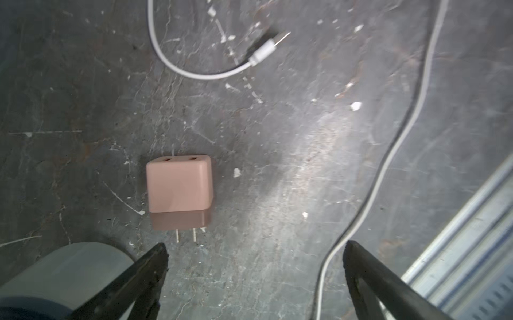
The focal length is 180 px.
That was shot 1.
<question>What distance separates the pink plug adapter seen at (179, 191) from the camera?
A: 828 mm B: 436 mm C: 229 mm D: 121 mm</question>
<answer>D</answer>
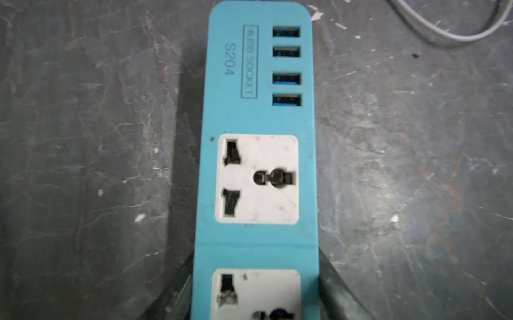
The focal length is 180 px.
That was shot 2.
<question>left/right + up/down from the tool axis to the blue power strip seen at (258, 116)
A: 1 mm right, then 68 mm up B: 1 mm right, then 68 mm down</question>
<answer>A</answer>
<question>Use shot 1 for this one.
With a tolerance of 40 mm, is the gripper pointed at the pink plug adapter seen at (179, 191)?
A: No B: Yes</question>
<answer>A</answer>
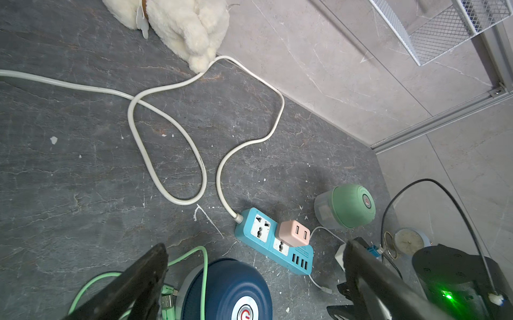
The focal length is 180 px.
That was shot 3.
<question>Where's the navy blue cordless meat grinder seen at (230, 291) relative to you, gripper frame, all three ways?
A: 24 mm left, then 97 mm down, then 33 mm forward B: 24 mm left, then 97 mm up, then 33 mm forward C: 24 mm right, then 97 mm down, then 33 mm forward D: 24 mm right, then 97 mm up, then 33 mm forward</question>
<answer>A</answer>
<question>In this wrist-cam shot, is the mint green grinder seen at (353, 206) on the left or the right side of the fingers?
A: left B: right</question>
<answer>B</answer>
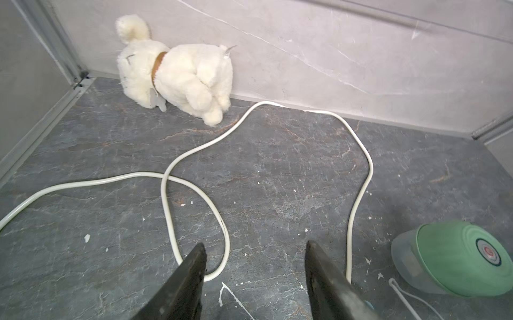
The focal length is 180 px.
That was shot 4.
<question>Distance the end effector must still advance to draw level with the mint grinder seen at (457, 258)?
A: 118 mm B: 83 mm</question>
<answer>B</answer>
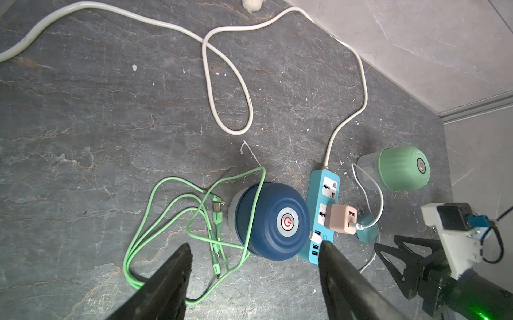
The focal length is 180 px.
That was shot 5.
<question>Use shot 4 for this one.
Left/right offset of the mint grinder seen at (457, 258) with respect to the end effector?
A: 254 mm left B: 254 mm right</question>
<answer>B</answer>
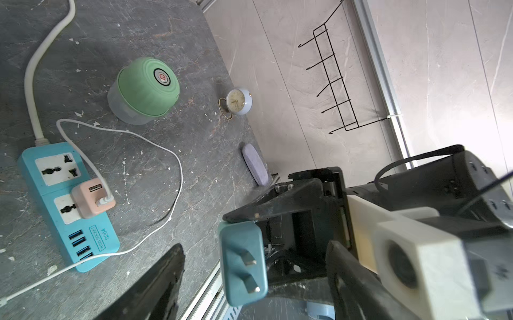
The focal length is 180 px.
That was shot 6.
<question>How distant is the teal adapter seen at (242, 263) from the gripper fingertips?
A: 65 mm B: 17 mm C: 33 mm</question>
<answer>C</answer>
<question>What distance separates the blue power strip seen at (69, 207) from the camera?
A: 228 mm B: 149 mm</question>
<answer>A</answer>
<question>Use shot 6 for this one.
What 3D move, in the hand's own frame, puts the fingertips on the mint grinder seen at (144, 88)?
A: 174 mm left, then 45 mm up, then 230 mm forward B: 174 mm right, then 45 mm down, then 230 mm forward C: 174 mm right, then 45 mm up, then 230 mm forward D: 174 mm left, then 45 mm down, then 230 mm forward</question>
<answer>A</answer>
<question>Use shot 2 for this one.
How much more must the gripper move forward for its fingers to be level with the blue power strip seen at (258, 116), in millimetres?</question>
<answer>9 mm</answer>
